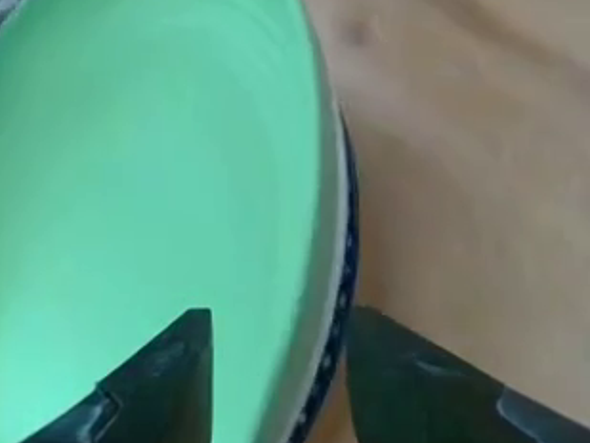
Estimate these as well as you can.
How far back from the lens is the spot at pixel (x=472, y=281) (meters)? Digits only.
0.190
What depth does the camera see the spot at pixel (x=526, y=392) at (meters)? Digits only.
0.170
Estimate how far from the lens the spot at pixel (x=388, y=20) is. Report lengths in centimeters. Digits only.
24.2
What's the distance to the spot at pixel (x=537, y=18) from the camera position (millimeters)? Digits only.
202
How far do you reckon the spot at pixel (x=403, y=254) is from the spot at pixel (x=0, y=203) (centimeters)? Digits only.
17.3
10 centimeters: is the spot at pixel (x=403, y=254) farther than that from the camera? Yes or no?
Yes
